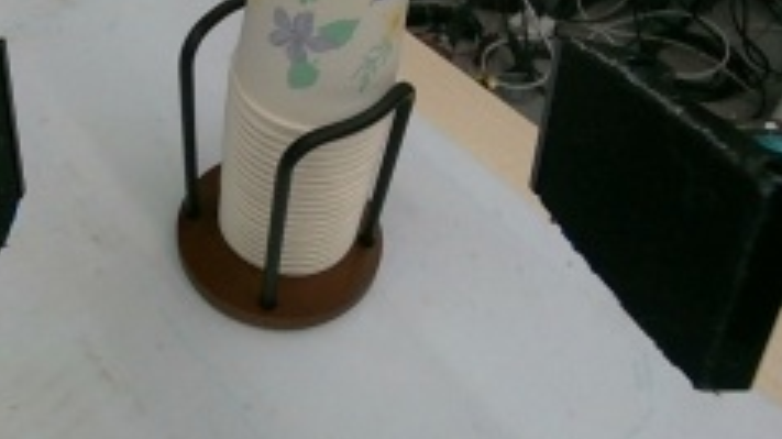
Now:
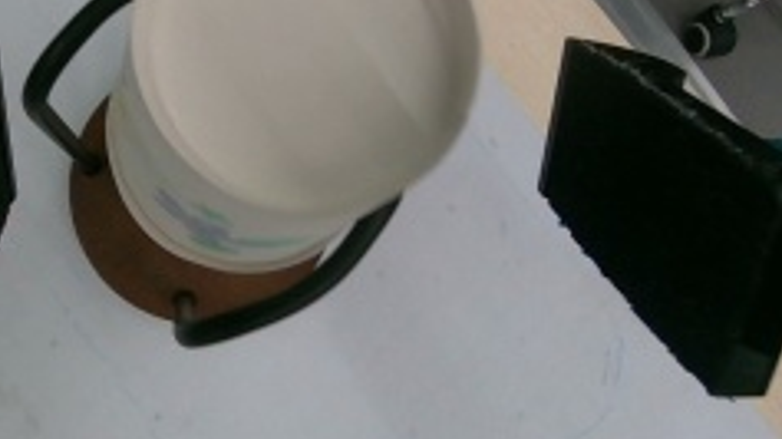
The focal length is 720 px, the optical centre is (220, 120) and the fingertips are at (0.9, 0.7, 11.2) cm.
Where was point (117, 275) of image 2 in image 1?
[215, 296]
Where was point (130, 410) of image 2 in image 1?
[224, 401]
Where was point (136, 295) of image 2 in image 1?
[230, 310]
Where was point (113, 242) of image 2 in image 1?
[214, 271]
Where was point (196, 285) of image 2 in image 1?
[277, 292]
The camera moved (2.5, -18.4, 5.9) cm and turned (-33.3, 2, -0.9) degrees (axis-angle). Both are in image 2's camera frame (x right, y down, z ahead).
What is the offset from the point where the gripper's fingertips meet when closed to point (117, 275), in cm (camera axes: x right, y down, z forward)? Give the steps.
Match in image 1: (215, 296)
Lens distortion: small
With the camera's turn undone = (215, 296) rotated by (33.3, -2, 0.9) degrees = (189, -136)
Shift in y = -136 - 275 = -411 px
Pixels from centre = -136 - 120 = -256 px
Depth = (focal length * move down - pixels from centre * move ahead) / shift = (720 * (-18.4) - (-256) * 5.9) / (-411) = (-13248 - (-1510.4)) / (-411) = -11737.6 / (-411) = 28.6 cm
Right of the camera = (x - centre x) * depth / focal length = (117 - 220) * 28.6 / 720 = -4.1 cm
Down from the camera = (y - centre y) * depth / focal length = (275 - 120) * 28.6 / 720 = 6.2 cm
Offset = (right, down, depth) - fingertips = (-4.1, 6.2, 28.6) - (0.9, 0.7, 11.2) = (-5.0, 5.5, 17.4) cm
Between the fingers? no
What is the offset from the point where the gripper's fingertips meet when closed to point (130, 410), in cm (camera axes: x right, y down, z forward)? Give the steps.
Match in image 1: (224, 401)
Lens distortion: small
With the camera's turn undone = (224, 401) rotated by (33.3, -2, 0.9) degrees = (198, -33)
Shift in y = -33 - 410 = -443 px
Pixels from centre = -33 - 120 = -153 px
Depth = (focal length * move down - pixels from centre * move ahead) / shift = (720 * (-18.4) - (-153) * 5.9) / (-443) = (-13248 - (-902.7)) / (-443) = -12345.3 / (-443) = 27.9 cm
Right of the camera = (x - centre x) * depth / focal length = (130 - 220) * 27.9 / 720 = -3.5 cm
Down from the camera = (y - centre y) * depth / focal length = (410 - 120) * 27.9 / 720 = 11.2 cm
Offset = (right, down, depth) - fingertips = (-3.5, 11.2, 27.9) - (0.9, 0.7, 11.2) = (-4.4, 10.5, 16.7) cm
Between the fingers? no
